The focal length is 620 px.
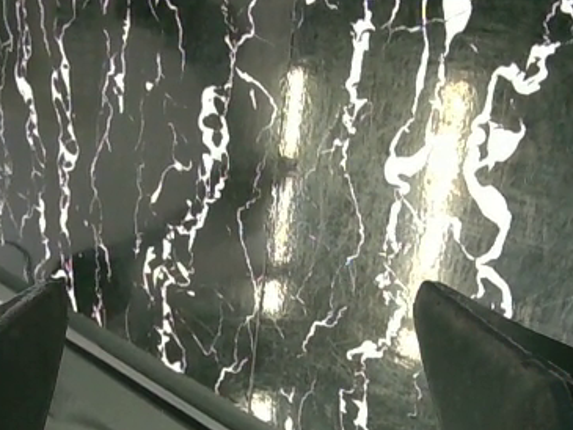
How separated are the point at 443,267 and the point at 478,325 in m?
0.192

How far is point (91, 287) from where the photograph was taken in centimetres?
48.6

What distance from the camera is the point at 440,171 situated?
29.4 cm

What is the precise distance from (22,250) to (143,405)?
0.622 ft

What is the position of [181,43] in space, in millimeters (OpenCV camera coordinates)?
(-66, -108, 381)

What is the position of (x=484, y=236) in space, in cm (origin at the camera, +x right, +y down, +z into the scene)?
(9.0, 1.0, 28.7)

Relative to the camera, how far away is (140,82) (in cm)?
41.0

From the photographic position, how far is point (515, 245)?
0.279m

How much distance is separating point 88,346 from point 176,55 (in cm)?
26.0

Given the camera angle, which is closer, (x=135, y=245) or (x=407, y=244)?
(x=407, y=244)

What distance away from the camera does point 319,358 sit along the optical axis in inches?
14.03

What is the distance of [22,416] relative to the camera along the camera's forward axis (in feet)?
0.385

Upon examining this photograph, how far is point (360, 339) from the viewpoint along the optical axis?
1.107ft

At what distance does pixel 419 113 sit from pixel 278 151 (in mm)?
87

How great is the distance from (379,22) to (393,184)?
79mm

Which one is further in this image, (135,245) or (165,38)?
(135,245)

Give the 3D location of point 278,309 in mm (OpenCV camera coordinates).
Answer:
(-5, 57, 369)

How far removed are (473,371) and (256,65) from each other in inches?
10.43

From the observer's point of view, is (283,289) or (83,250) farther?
(83,250)

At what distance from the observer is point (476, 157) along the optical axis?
0.283 m

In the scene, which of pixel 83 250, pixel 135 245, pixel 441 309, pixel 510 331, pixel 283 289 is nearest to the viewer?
pixel 510 331

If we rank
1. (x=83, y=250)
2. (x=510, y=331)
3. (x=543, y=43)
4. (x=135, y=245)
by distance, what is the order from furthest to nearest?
(x=83, y=250) > (x=135, y=245) > (x=543, y=43) > (x=510, y=331)

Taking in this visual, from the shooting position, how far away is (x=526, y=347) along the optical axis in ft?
0.335
